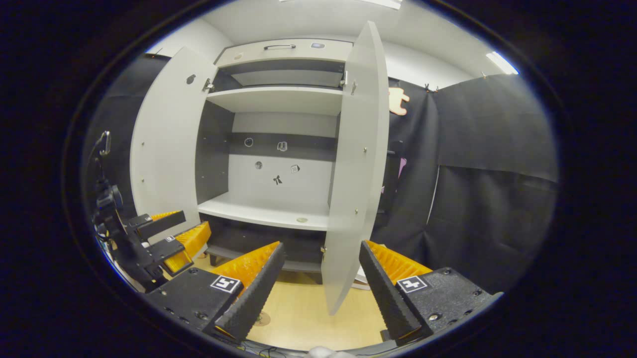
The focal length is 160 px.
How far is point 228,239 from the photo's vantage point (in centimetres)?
62.1

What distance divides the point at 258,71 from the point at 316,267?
0.959m

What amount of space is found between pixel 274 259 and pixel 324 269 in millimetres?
443

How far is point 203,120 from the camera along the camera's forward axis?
40.9 cm

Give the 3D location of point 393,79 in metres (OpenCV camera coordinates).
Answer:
(0.551, -0.856, 0.830)

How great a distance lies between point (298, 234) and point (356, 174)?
0.631 m

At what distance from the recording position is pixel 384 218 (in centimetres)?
101.2

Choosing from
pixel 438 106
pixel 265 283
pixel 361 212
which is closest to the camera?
pixel 265 283

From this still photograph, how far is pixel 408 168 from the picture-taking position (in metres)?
0.927

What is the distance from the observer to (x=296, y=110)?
23.37 inches

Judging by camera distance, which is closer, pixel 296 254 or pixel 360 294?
pixel 360 294

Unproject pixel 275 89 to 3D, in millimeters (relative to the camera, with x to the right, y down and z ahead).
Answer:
(-131, -321, 391)

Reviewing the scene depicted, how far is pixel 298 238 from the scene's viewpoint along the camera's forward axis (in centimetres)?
74.5

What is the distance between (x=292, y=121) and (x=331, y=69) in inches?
11.96

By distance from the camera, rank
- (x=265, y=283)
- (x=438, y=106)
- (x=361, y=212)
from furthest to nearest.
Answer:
(x=438, y=106), (x=361, y=212), (x=265, y=283)

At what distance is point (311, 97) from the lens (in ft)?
1.446

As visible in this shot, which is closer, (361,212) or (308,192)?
(361,212)

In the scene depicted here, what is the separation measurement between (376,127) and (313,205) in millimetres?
541

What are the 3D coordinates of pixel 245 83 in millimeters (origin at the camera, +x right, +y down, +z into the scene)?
(-359, -551, 572)

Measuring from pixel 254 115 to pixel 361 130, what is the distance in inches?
23.49

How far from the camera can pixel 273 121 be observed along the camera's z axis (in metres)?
0.640

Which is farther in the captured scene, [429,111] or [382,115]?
[429,111]

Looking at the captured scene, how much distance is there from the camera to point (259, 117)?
63.5 centimetres
